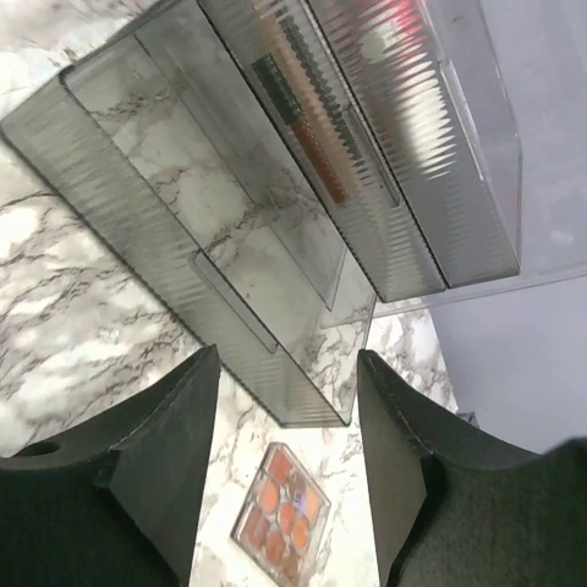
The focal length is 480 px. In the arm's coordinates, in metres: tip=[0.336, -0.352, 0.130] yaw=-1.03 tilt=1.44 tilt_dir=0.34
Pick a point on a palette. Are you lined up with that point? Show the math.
Palette: pixel (278, 528)
Where the gripper would land if it went straight down: (75, 407)
Offset right in the image ≈ 0.146 m
Offset up in the image ≈ -0.047 m
Image right, in the arm's axes = (cos(yaw), sin(yaw)) = (cos(-1.03), sin(-1.03)) = (0.515, -0.857)
Image up, in the arm's axes = (-sin(yaw), cos(yaw)) = (0.857, 0.515)
Move = offset right * image right + offset up * image up = 0.146 * (0.515, -0.857) + (-0.047) * (0.857, 0.515) = (0.035, -0.149) m
Goal = tip + move = (0.336, -0.352) + (0.035, -0.149) = (0.371, -0.501) m
Length of the move = sqrt(0.035^2 + (-0.149)^2) = 0.153 m
Lined up (within 0.02 m)? 0.153 >= 0.02, so no
